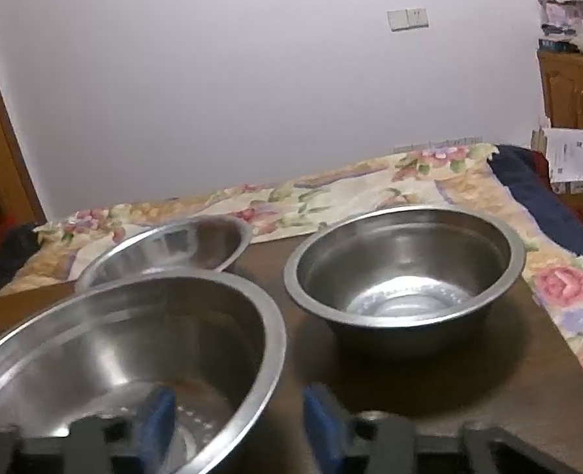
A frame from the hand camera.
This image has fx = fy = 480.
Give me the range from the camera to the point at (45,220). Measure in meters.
2.30
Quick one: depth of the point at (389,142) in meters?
2.11
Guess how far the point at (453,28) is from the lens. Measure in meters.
1.89
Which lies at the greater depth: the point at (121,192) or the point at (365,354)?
point at (121,192)
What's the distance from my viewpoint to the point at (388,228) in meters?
0.30
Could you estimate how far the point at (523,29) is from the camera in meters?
1.85
